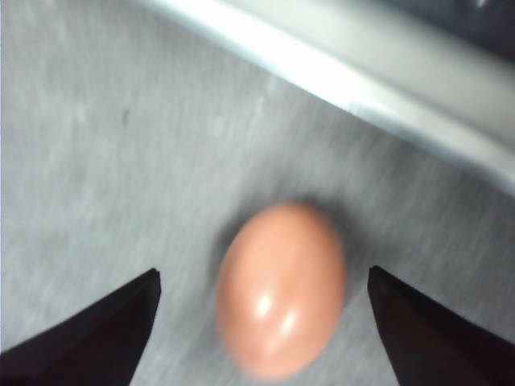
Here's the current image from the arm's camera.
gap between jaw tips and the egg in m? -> 0.012 metres
